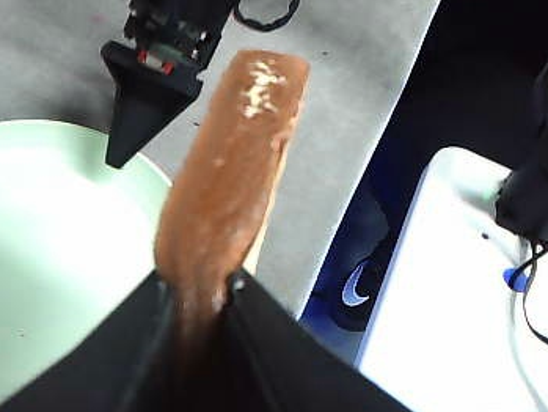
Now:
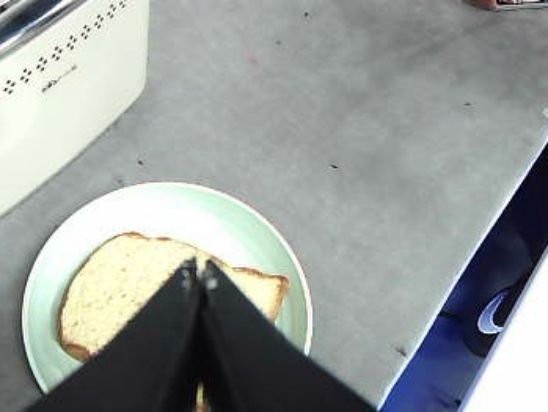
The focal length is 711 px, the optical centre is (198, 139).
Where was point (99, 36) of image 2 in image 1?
out of view
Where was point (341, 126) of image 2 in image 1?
hidden
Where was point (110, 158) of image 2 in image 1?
out of view
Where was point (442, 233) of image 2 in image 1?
[315, 183]
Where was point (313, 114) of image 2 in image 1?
hidden
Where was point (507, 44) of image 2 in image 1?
out of view
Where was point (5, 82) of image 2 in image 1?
out of view
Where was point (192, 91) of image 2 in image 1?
[28, 54]
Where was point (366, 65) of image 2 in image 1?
hidden
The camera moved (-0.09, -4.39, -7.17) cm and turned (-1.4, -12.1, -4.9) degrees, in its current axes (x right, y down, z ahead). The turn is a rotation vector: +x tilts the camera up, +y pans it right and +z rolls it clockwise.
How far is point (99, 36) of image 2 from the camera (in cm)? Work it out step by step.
Same point in image 1: out of view, so can't triangulate
Estimated depth: about 49.5 cm
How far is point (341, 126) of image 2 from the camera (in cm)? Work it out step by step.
Same point in image 1: hidden, so can't triangulate
Estimated depth: about 63.6 cm
